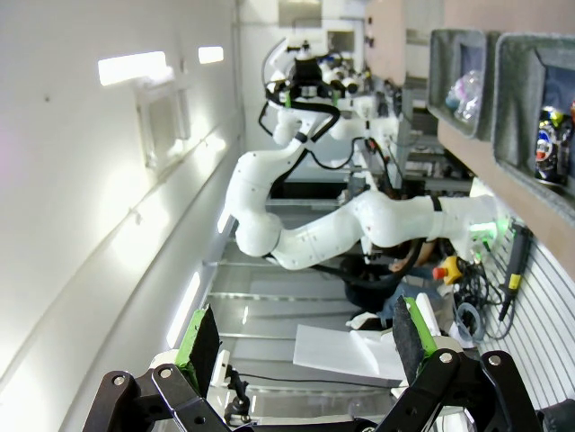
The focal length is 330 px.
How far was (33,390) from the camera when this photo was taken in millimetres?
1216

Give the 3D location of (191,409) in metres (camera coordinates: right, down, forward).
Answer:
(-0.027, 0.052, 0.081)

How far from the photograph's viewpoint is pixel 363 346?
1091 mm

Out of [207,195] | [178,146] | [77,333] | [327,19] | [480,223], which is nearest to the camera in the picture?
[480,223]

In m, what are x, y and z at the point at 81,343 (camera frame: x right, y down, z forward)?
(-1.282, 0.733, 1.694)

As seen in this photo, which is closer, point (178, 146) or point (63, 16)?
point (63, 16)

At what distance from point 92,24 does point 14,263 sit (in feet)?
5.292

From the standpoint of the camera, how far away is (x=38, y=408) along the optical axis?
1211 millimetres

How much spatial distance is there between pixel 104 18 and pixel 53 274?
1787mm

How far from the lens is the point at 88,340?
5.805 feet

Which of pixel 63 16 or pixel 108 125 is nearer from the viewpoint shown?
pixel 63 16

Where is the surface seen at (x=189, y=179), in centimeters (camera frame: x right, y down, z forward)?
(-107.0, -51.6, 352.2)

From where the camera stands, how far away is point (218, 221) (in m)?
4.619

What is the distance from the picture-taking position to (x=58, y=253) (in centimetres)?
157.7

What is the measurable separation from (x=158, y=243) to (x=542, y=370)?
2.856 metres

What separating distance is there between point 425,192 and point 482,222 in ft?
4.456

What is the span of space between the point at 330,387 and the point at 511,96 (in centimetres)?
323.9

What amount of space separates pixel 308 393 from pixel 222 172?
322.0 centimetres

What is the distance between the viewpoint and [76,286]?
1720 mm

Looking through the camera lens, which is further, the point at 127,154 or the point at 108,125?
the point at 127,154

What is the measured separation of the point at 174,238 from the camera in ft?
10.517

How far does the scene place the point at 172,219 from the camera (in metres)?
3.088

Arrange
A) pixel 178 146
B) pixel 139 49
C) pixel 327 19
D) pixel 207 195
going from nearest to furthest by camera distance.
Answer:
pixel 139 49 → pixel 178 146 → pixel 207 195 → pixel 327 19
